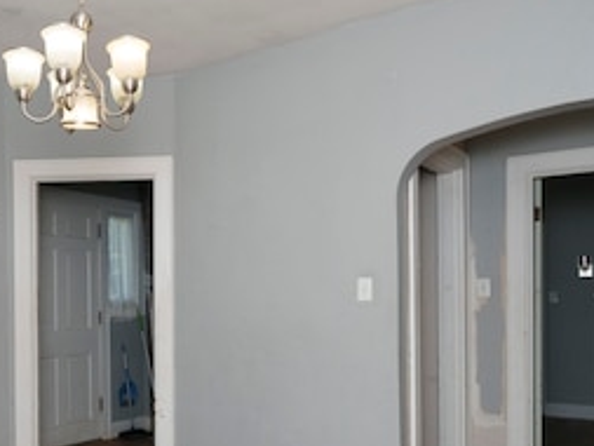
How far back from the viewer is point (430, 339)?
483 cm

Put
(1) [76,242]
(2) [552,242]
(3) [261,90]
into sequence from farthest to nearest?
(2) [552,242] → (1) [76,242] → (3) [261,90]

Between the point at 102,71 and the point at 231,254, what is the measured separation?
135 centimetres

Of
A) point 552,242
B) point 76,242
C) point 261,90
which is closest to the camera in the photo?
point 261,90

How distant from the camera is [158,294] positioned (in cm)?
440

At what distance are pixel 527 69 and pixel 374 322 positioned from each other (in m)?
1.37

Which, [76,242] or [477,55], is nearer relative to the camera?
[477,55]

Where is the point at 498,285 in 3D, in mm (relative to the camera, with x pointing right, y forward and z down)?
(1222, 4741, 416)

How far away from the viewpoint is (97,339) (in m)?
6.25

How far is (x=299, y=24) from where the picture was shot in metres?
3.94

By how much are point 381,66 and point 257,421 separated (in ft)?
6.76

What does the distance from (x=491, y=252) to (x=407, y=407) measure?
1.41 metres

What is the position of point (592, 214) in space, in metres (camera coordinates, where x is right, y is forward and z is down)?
(3.05, 8.36, -0.03)

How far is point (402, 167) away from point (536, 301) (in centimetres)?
157

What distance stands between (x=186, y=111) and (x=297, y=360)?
1.70 metres

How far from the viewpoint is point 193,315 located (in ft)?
14.2

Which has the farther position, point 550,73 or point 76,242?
point 76,242

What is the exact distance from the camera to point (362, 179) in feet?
12.8

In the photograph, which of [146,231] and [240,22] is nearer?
[240,22]

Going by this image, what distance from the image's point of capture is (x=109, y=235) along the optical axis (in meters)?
6.52

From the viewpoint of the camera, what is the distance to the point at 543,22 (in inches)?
140

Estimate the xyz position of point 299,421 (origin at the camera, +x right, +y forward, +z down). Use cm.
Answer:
(0, 392, 112)

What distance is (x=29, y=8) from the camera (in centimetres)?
343
